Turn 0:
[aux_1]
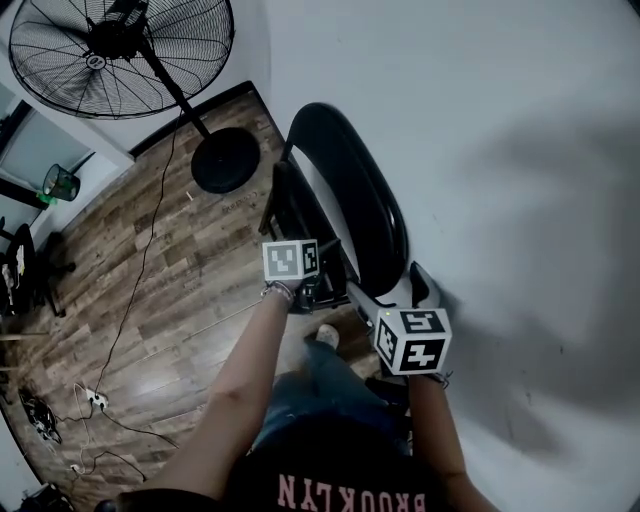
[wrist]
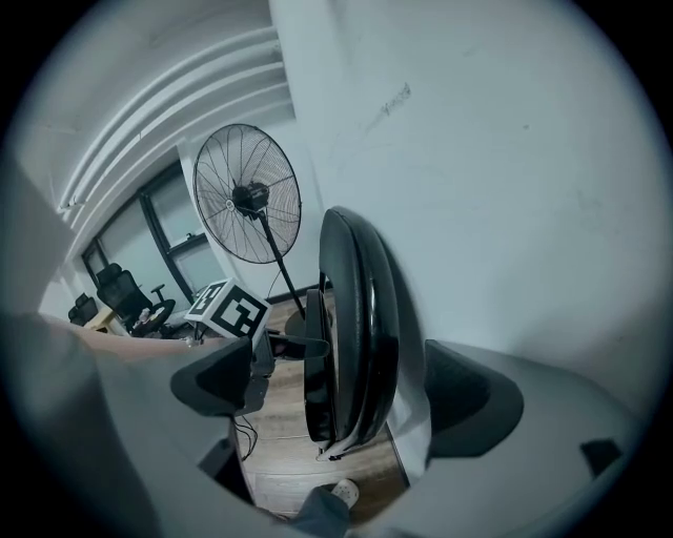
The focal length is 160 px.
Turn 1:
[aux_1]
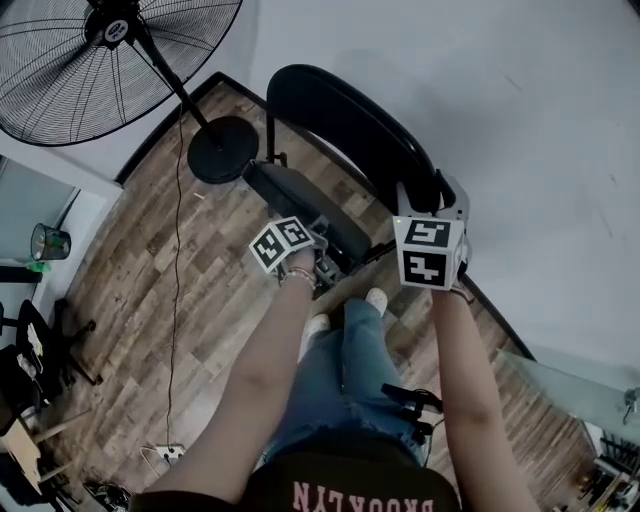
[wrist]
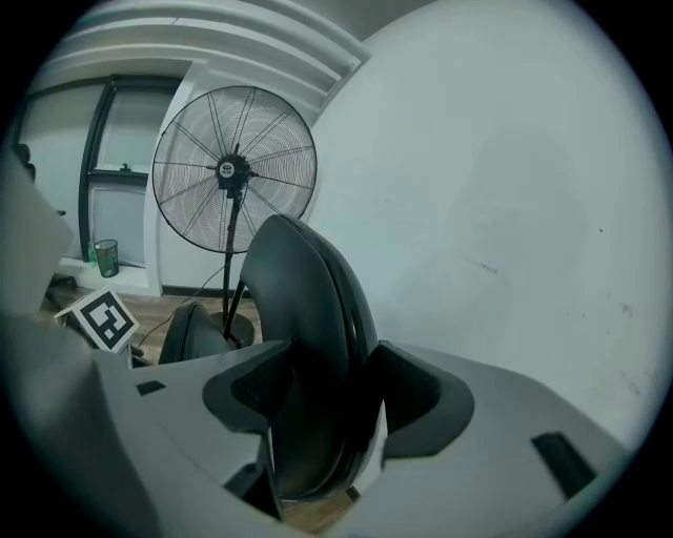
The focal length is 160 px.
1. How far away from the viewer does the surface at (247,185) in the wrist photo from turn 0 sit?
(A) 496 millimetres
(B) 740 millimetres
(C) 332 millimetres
(B) 740 millimetres
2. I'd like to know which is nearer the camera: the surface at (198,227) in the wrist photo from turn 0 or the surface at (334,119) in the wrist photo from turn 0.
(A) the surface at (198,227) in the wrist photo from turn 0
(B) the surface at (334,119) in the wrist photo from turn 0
(B) the surface at (334,119) in the wrist photo from turn 0
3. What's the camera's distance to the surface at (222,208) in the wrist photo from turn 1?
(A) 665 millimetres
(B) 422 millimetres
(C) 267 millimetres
(A) 665 millimetres
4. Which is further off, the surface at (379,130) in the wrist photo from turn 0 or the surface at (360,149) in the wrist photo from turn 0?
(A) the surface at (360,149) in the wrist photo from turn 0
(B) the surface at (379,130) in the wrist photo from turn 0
(A) the surface at (360,149) in the wrist photo from turn 0
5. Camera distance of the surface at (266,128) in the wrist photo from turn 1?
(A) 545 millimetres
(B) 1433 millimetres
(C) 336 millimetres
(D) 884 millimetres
(A) 545 millimetres
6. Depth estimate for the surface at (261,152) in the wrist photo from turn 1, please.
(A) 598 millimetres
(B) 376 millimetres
(A) 598 millimetres
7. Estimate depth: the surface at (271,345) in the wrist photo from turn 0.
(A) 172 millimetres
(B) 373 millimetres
(A) 172 millimetres
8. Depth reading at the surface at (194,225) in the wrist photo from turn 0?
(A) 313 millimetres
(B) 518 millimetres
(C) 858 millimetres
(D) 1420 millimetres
(D) 1420 millimetres
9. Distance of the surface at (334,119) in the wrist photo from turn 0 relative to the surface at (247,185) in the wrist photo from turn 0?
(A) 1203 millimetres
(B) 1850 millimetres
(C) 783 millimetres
(C) 783 millimetres
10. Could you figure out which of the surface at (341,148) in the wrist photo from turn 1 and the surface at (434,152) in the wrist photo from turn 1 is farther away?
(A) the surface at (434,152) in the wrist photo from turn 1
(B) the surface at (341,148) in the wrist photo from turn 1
(B) the surface at (341,148) in the wrist photo from turn 1
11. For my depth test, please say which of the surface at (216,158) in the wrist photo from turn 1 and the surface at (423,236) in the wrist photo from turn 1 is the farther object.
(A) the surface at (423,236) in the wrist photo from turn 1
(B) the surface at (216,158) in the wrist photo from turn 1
(B) the surface at (216,158) in the wrist photo from turn 1
